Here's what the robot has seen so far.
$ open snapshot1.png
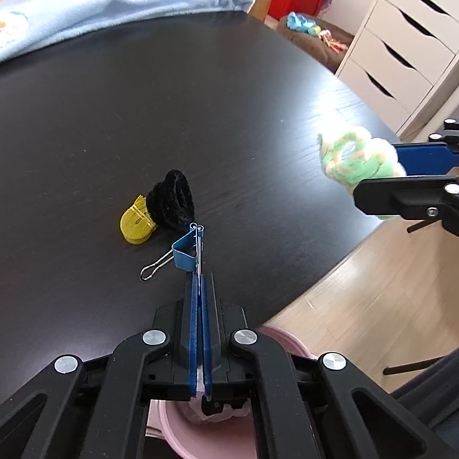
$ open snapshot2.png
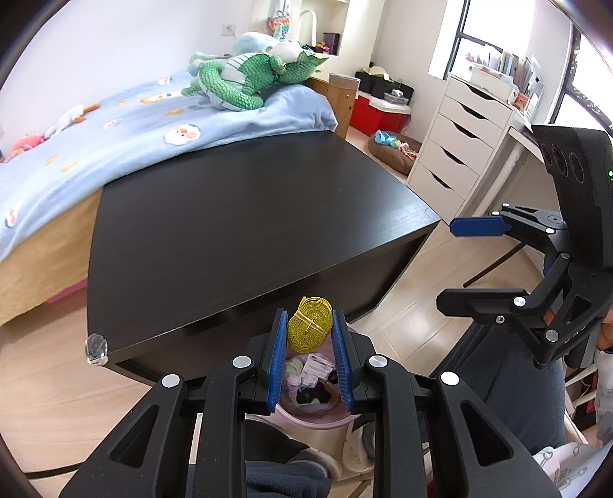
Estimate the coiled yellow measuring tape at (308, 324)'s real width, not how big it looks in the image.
Approximately 0.02 metres.

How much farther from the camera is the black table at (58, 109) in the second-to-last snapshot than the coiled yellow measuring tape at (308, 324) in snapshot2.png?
0.11 metres.

